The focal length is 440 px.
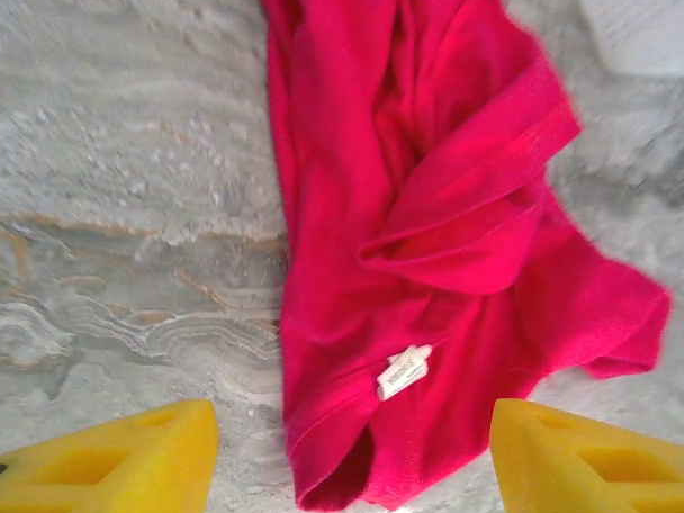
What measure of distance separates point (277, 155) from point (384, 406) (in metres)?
0.129

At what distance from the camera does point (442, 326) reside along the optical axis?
215 millimetres

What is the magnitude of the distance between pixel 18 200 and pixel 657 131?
0.524 metres

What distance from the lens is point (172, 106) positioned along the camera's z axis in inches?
8.03

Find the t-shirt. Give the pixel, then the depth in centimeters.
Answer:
(432, 213), 19.9 centimeters

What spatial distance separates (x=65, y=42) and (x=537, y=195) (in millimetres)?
222

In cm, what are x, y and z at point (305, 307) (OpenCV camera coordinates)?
(-1.6, 2.2, 19.1)

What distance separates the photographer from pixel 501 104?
21.8 cm

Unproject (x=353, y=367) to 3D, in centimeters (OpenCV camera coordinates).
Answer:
(0.5, 4.6, 18.2)

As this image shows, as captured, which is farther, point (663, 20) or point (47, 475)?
point (663, 20)

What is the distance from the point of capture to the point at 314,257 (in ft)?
0.650

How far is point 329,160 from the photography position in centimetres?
20.9

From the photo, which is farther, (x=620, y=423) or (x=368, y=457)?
(x=620, y=423)

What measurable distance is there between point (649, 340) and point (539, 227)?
91 mm

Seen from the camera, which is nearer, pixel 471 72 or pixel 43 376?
pixel 43 376

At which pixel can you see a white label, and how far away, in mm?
[404,374], 184 mm

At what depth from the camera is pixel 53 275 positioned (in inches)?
6.51

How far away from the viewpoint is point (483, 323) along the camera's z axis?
9.46 inches

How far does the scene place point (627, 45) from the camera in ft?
1.248
